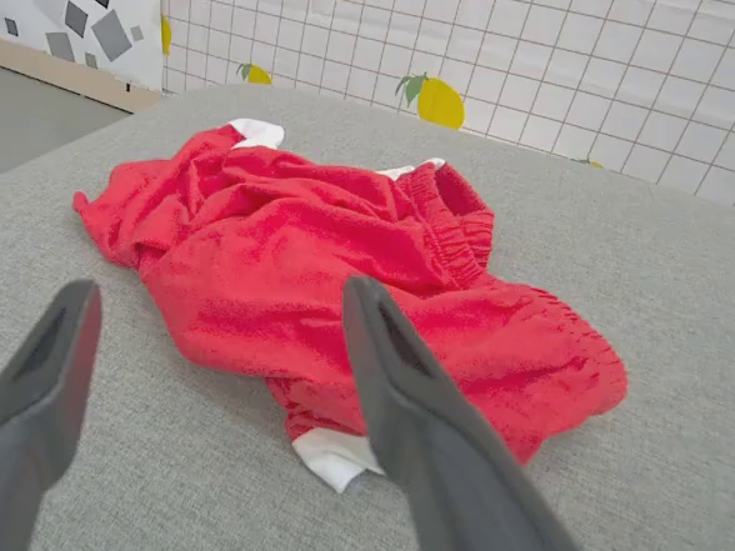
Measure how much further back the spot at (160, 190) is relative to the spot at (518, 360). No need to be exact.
71 mm

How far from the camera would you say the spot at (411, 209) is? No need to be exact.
313 mm

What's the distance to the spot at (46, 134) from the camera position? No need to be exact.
1074 mm

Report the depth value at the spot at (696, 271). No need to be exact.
400 mm

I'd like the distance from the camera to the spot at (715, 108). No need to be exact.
885 mm

